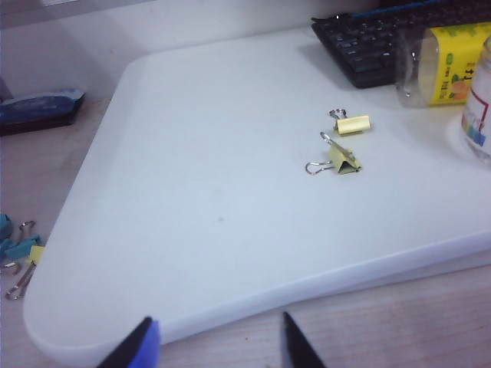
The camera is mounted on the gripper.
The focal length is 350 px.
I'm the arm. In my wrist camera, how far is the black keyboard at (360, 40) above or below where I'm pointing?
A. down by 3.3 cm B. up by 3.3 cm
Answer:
B
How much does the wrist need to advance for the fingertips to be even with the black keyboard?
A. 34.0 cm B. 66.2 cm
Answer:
A
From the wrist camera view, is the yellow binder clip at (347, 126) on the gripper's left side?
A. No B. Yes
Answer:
A
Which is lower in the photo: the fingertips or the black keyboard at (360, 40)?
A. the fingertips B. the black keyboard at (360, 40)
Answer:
A
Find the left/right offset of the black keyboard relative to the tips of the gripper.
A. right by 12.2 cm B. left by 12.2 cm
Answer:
A
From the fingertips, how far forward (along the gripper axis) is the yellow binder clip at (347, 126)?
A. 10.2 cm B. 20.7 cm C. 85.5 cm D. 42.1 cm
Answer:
B
